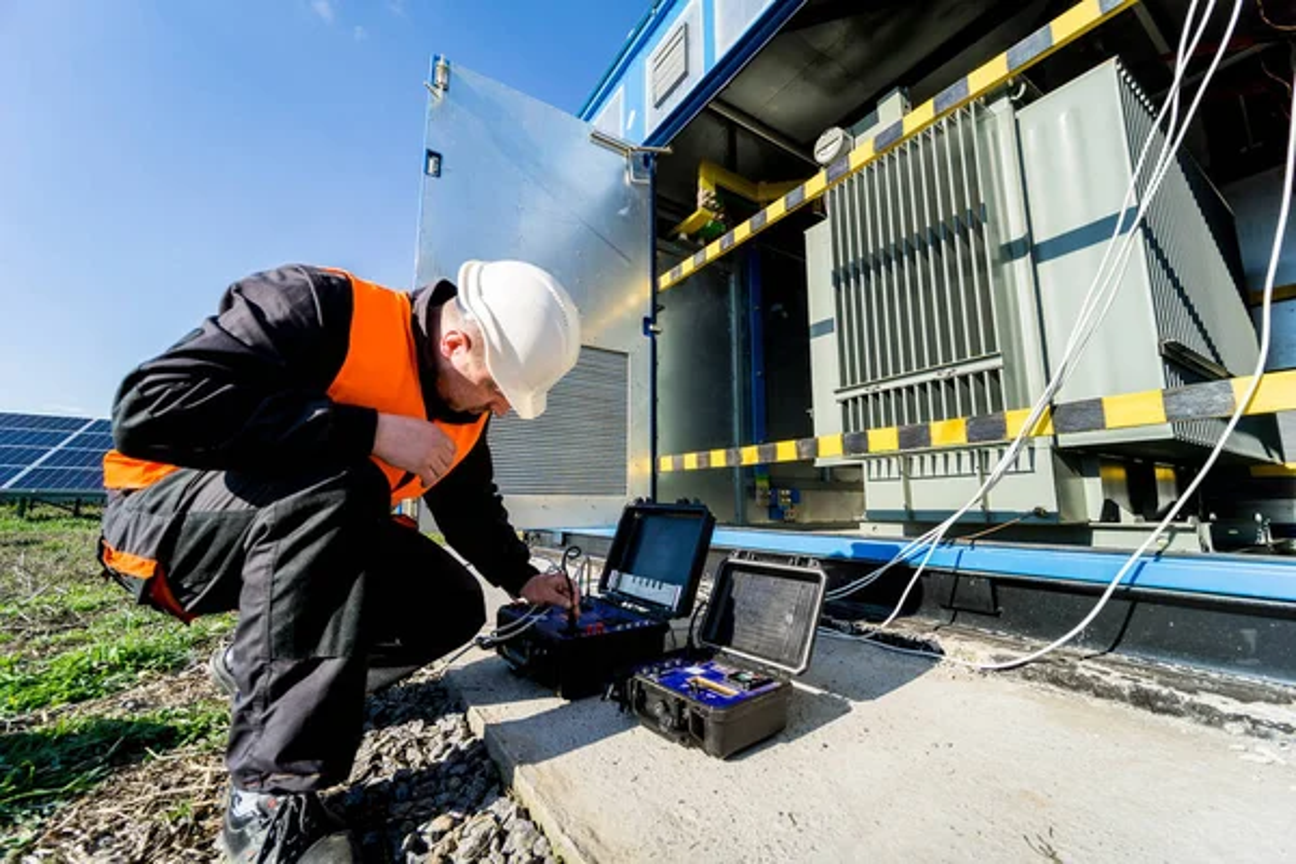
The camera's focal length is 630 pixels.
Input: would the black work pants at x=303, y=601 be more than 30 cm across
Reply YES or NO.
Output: YES
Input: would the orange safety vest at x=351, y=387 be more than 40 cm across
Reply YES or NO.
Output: YES
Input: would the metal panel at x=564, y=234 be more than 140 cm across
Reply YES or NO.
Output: NO
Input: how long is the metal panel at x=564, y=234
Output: 1968 mm
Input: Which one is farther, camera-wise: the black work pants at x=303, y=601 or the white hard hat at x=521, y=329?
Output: The white hard hat
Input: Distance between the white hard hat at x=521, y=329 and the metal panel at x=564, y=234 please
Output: 1844 mm
